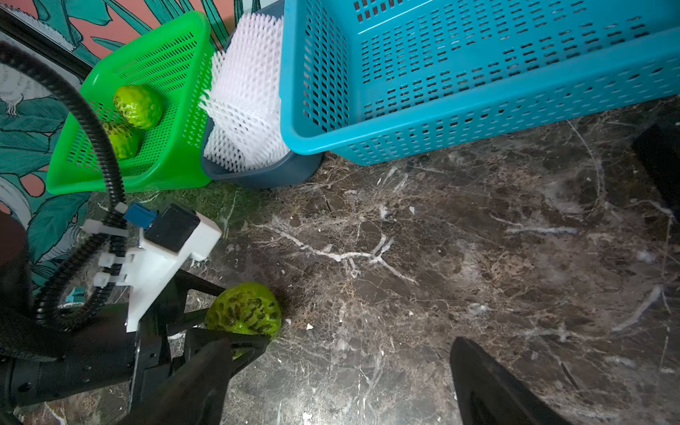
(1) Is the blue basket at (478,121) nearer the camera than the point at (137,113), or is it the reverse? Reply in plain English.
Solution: Of the point at (137,113) and the blue basket at (478,121), the one nearer the lens is the blue basket at (478,121).
